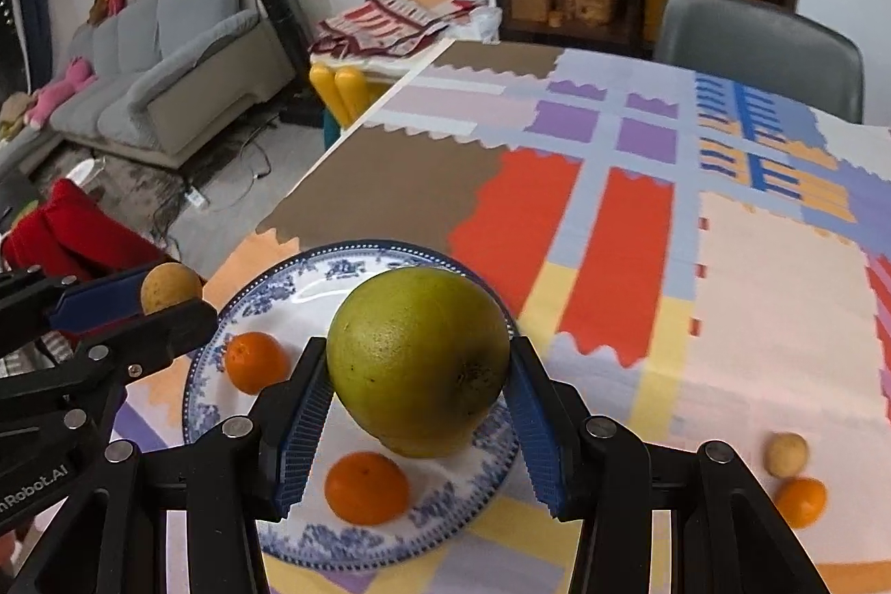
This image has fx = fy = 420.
Operator: With x counting up from the image's left edge, would assigning the large green fruit seen at (417, 341)'s x to the small tan fruit seen at (170, 282) by mistake give an x that is too large or too small?
Robot: too large
Operator: If the wrist camera were aimed at the large green fruit seen at (417, 341), which way should it pan to aim at the small tan fruit seen at (170, 282), left or right?
Robot: left
Operator: Is a small rightward camera yaw a good way to centre the blue-and-white plate seen at (295, 298)?
Robot: no
